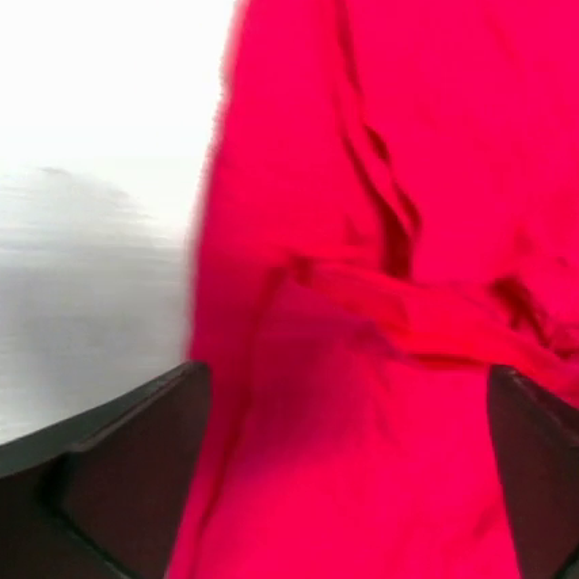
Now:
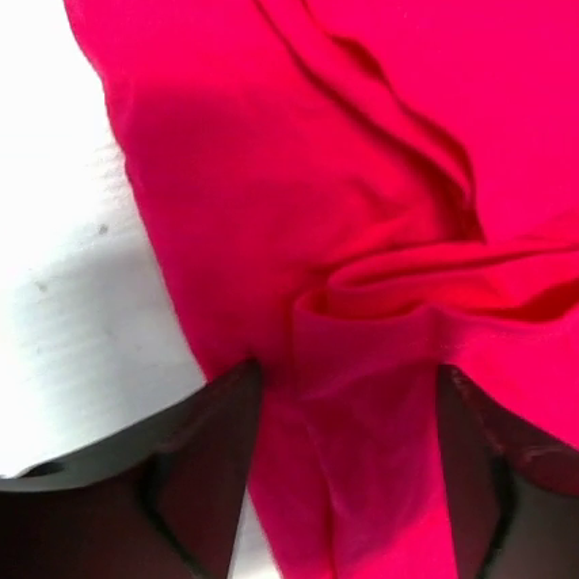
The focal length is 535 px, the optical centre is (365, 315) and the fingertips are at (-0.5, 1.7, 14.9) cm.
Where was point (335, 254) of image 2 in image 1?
[314, 257]
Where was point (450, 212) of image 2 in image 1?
[390, 256]
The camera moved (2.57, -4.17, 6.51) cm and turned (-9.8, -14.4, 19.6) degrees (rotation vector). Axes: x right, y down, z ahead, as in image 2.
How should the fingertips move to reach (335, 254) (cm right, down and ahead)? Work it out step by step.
Match in image 1: (314, 257)
Lens distortion: small
Corrected for the turn = (314, 257) rotated by (9.8, 14.4, -19.6) degrees = (414, 161)
Parallax in y = 161 - 254 = -93 px
Pixels from centre = 161 - 315 = -154 px
Depth = (focal length · move down - pixels from centre · move ahead) / parallax = (535 · (-4.17) - (-154) · 6.51) / (-93) = (-2230.95 - (-1002.54)) / (-93) = -1228.41 / (-93) = 13.2 cm
Right of the camera = (x - centre x) · depth / focal length = (335 - 365) · 13.2 / 535 = -0.7 cm
Down from the camera = (y - centre y) · depth / focal length = (254 - 315) · 13.2 / 535 = -1.5 cm
Offset = (right, down, depth) - fingertips = (-0.7, -1.5, 13.2) - (-0.5, 1.7, 14.9) = (-0.2, -3.2, -1.7) cm
Would the fingertips close on that exact spot? no
